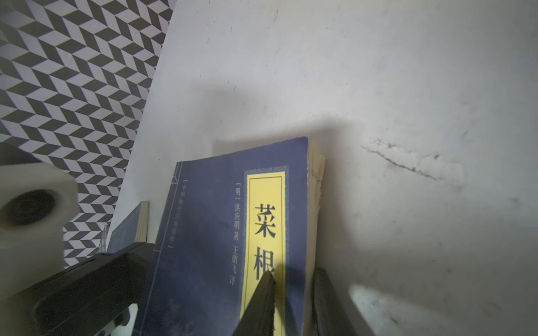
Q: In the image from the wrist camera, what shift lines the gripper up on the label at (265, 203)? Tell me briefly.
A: 0.005 meters to the left and 0.025 meters up.
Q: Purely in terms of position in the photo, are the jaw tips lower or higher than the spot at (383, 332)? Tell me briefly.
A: The jaw tips are higher in the photo.
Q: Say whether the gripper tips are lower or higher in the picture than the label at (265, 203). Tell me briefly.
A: In the picture, the gripper tips appear lower than the label at (265, 203).
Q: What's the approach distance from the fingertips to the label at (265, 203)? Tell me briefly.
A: 0.024 meters more.
